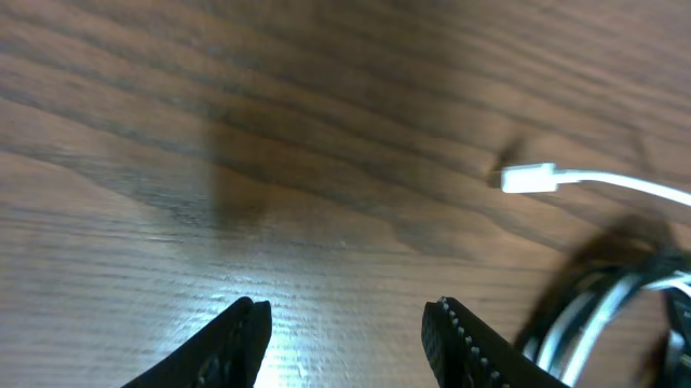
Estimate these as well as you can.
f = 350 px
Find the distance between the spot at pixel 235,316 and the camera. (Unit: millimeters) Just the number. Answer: 81
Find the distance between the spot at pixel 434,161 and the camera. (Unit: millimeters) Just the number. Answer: 136
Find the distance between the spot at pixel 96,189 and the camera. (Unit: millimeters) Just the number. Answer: 112
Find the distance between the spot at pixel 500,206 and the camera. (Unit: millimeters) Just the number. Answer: 145
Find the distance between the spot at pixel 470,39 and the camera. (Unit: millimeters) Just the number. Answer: 133
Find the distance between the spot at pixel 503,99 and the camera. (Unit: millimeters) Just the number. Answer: 139
